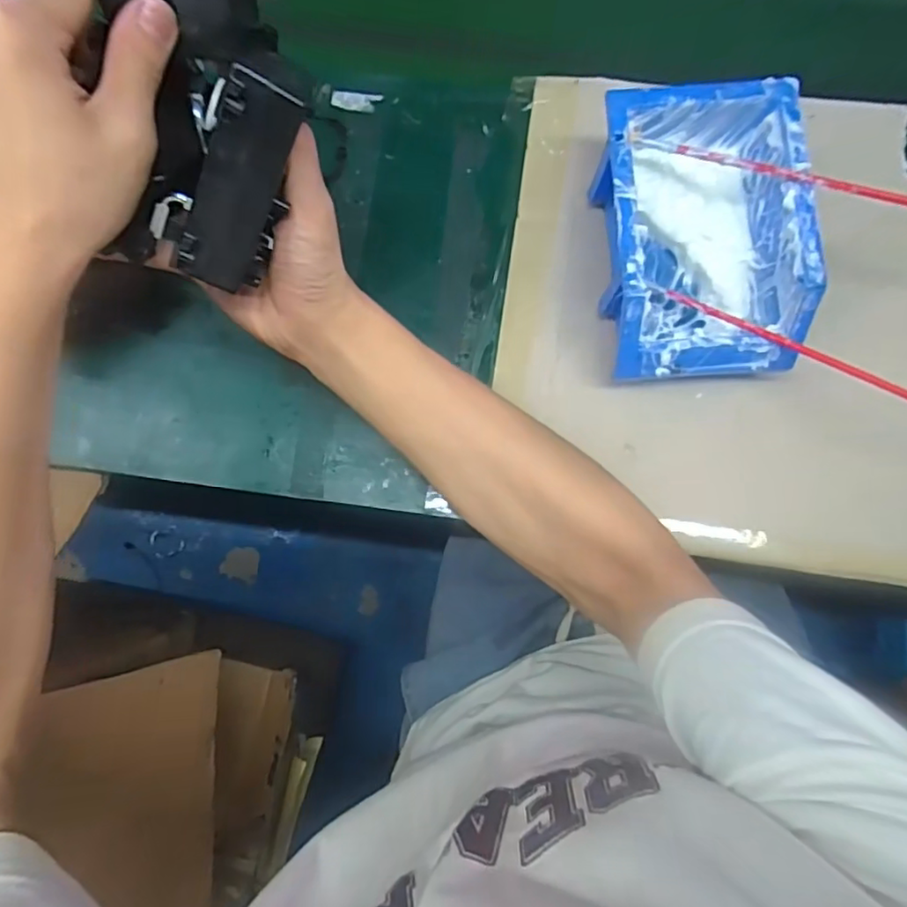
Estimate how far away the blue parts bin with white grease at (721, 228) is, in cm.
40.5
